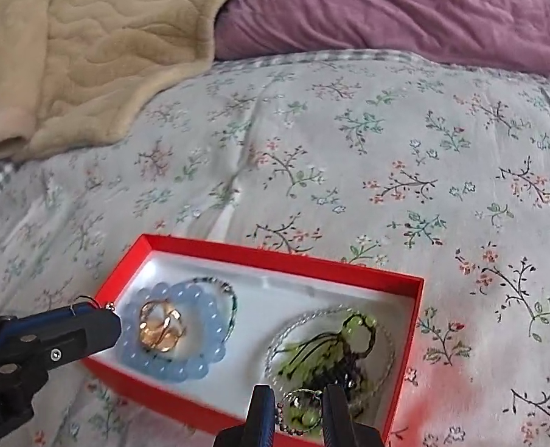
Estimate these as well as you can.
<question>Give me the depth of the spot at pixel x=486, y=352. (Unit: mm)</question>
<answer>178</answer>
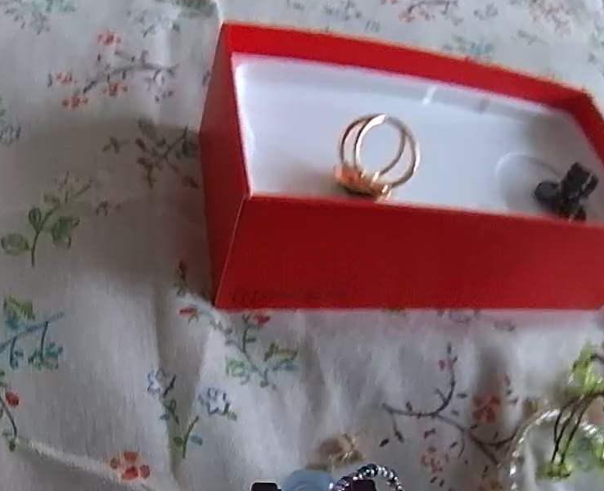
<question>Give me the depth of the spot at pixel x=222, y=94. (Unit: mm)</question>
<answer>210</answer>
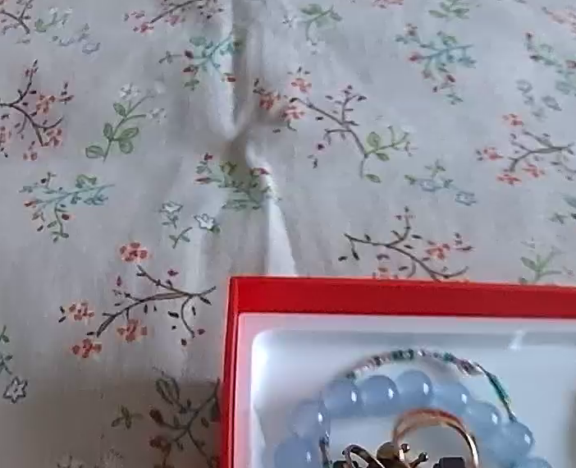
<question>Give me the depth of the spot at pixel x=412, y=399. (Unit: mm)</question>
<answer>164</answer>
